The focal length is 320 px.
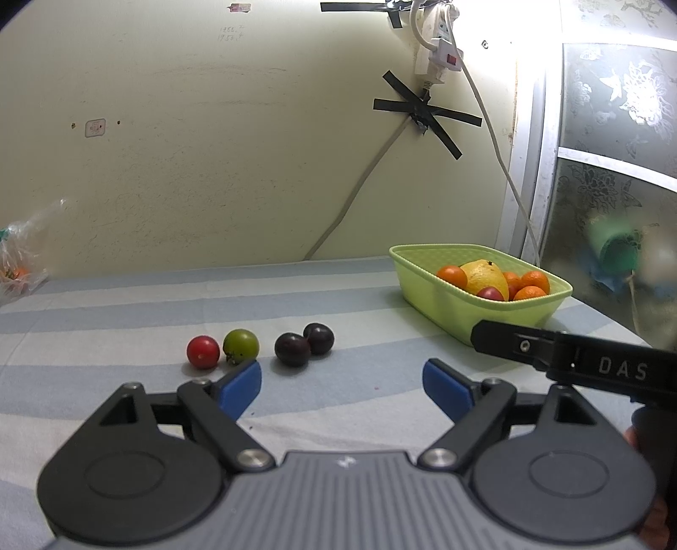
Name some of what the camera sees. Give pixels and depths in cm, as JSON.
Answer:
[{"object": "blue-and-white striped cloth", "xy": [127, 305], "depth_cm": 29.3}]

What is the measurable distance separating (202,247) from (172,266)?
5.6 cm

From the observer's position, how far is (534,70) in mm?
456

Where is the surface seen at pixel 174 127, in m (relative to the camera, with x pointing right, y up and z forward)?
(-0.235, 0.222, 0.339)

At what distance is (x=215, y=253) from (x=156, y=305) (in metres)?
0.157

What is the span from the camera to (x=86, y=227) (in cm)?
33.5

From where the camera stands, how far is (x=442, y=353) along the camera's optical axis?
0.260m

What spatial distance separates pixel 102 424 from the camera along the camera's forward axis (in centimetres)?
6.0

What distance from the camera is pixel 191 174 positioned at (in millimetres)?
377

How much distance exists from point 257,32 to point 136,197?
0.956 feet

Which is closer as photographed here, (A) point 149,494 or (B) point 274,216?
(A) point 149,494

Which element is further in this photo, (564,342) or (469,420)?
(564,342)

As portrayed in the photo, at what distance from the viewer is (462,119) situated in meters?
0.495

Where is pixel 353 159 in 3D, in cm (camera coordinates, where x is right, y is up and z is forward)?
(1.0, 20.3, 45.9)

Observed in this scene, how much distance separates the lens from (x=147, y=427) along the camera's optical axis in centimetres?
6.2

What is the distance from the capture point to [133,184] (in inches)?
13.63

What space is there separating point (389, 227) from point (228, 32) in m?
0.416

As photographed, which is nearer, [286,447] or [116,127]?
[286,447]
